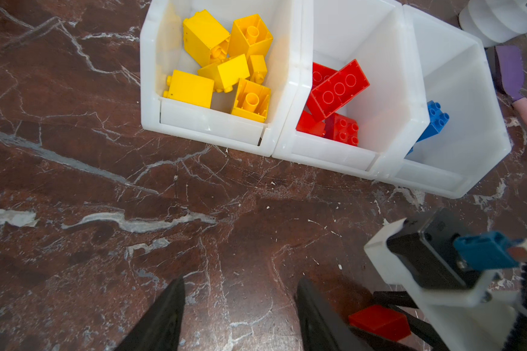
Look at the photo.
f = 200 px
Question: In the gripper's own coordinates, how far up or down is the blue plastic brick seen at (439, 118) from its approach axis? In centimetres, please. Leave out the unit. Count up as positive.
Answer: 3.4

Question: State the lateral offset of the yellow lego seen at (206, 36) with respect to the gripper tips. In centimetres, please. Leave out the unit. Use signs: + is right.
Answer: -3.4

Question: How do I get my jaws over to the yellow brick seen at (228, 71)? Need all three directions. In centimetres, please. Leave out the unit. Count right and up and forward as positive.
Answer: [-1.0, 8.3, 14.4]

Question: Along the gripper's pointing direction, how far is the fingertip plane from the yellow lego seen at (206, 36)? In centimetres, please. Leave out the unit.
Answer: 18.2

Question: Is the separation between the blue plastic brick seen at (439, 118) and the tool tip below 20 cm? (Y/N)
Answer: N

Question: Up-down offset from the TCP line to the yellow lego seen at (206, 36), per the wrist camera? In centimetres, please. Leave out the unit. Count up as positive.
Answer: 11.3

